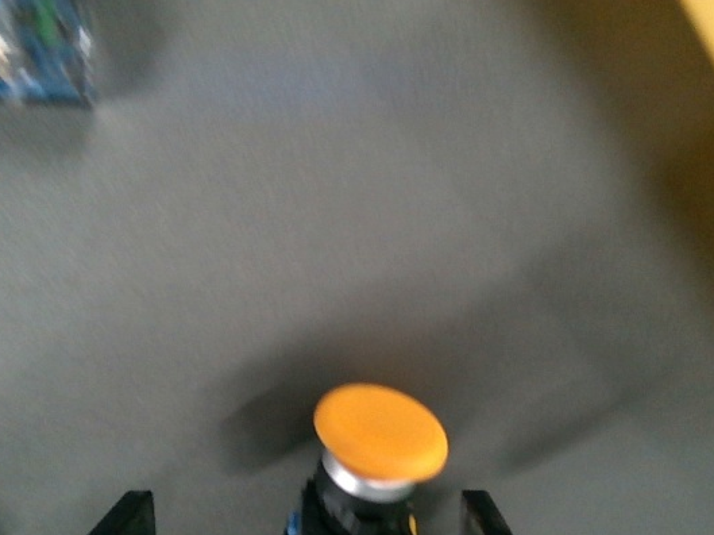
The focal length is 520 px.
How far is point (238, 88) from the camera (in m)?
0.14
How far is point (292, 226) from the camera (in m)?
0.15
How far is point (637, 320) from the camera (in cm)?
16.2
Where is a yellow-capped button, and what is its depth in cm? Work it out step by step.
Location: (379, 431)
Opposite edges: (317, 429), (446, 435)
Size in the image = √((446 - 317)² + (435 - 429)²) = 129 px
True size ≈ 3.7 cm
Distance = focal length · true size / size in the image = 520 · 3.7 / 129 = 14.9 cm
